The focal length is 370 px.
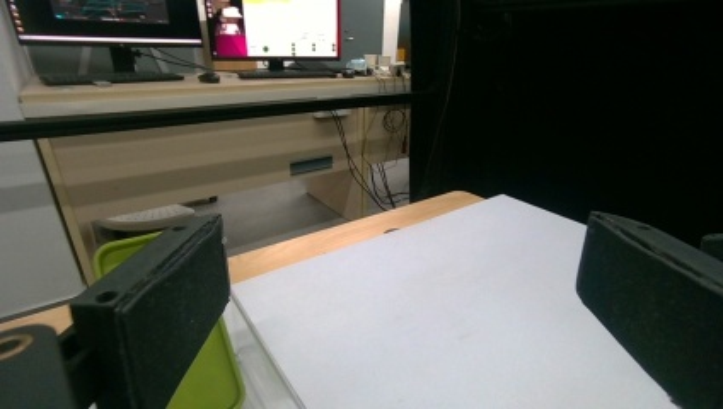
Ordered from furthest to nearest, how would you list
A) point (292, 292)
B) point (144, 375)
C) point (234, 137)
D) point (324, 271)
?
point (234, 137), point (324, 271), point (292, 292), point (144, 375)

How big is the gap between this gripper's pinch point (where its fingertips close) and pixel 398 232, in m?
0.46

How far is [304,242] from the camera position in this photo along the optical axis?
578 mm

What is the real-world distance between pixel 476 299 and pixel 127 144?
1.27 m

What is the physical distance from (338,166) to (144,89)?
85.5cm

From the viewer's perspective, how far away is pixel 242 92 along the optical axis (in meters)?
1.38

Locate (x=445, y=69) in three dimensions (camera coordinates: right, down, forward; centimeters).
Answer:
(33.7, -54.8, 149.4)

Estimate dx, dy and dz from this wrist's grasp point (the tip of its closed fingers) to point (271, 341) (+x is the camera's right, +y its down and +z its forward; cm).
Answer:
(-9.8, 12.6, 24.5)

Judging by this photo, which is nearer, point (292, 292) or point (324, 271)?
point (292, 292)

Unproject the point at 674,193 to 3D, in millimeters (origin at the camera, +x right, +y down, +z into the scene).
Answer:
(892, -31, 1049)

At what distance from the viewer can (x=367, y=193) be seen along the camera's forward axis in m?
1.94

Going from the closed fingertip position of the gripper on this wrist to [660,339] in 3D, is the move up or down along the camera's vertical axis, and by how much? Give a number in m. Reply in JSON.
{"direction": "down", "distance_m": 0.018}

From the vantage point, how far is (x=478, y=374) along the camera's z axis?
32.7cm

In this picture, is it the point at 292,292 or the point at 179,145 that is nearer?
the point at 292,292

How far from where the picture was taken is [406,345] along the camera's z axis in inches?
14.08

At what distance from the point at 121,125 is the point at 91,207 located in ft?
1.60

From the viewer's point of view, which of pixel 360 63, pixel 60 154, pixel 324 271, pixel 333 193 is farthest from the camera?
pixel 333 193

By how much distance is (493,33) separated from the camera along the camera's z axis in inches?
58.15

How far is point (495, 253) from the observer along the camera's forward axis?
52.1 cm

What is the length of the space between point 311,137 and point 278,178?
9.09 inches

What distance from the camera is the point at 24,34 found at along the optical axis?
4.241ft

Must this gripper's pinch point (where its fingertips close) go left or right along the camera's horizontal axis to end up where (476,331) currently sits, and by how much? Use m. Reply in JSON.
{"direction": "right", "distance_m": 0.107}

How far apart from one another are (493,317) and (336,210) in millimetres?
1760

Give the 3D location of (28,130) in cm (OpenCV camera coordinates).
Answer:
(-76.2, -16.9, 83.6)

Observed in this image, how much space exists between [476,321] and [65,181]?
135.0 cm

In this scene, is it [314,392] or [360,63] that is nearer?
[314,392]

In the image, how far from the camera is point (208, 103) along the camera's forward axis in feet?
4.34
